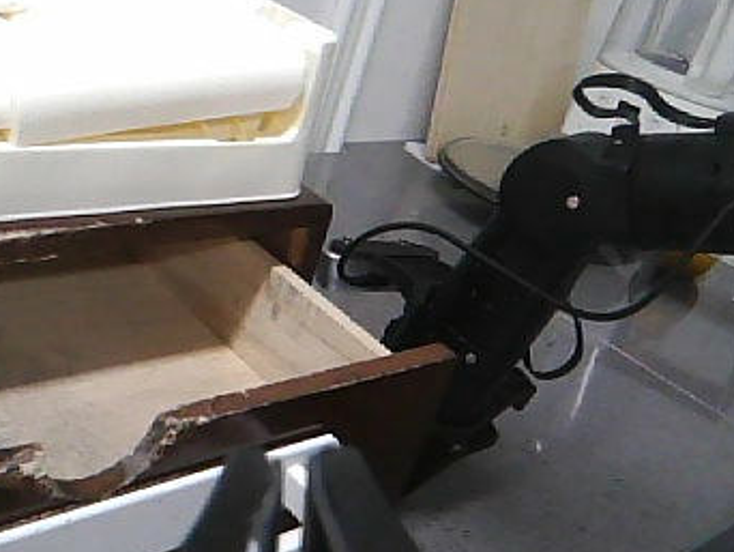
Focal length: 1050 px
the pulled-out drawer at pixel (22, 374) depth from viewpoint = 43 centimeters
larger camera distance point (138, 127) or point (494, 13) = point (494, 13)
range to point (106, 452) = 40 centimeters
